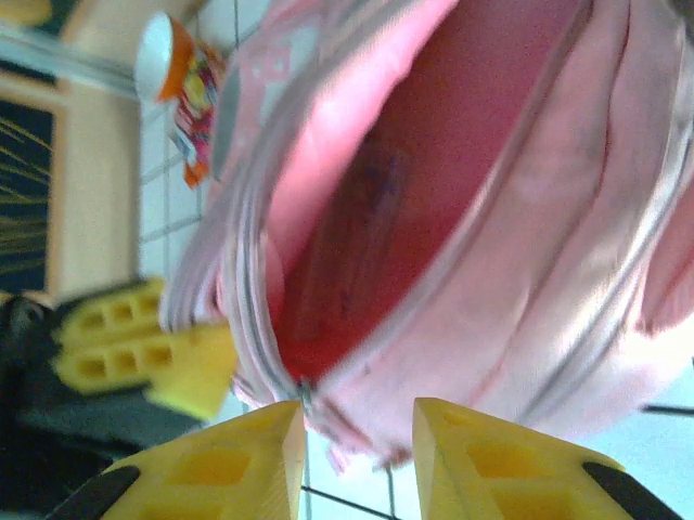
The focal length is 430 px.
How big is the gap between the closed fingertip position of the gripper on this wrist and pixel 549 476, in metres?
0.04

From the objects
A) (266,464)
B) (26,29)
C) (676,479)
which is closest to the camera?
(266,464)

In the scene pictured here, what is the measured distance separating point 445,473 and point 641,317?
4.58 inches

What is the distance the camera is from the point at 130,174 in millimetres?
761

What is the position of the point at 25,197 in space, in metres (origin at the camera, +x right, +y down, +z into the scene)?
(-0.513, -0.107, 0.676)

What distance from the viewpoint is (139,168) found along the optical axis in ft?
2.38

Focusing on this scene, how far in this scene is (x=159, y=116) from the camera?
0.68 m

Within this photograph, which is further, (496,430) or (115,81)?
(115,81)

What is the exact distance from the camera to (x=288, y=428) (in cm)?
7.7

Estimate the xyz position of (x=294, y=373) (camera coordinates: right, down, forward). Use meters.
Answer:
(-0.019, 0.039, 0.154)

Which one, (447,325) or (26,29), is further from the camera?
(26,29)

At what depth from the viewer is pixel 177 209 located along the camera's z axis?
0.61 meters

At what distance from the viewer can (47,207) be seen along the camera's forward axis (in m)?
0.70

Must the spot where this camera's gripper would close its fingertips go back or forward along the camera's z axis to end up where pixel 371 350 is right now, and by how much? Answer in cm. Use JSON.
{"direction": "forward", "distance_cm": 6.3}

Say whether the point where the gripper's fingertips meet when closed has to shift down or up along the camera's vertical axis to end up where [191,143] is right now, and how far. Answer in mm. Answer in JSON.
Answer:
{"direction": "up", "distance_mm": 186}

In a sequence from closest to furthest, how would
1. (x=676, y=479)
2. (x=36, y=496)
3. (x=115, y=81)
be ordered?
1. (x=36, y=496)
2. (x=676, y=479)
3. (x=115, y=81)

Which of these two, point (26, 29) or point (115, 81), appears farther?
point (115, 81)

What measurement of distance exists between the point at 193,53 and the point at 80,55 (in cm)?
33.5

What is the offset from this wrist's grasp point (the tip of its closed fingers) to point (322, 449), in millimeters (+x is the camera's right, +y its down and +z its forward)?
(-24, 132, 292)

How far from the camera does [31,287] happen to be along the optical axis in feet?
2.19

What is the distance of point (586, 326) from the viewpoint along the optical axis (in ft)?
0.47

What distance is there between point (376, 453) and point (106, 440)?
4.19 inches

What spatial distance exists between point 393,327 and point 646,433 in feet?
0.55

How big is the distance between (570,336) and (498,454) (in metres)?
0.09

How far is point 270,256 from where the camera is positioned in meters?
0.13

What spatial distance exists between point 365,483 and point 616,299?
27.8cm

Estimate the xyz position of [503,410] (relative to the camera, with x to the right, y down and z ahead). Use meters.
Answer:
(0.057, 0.053, 0.155)
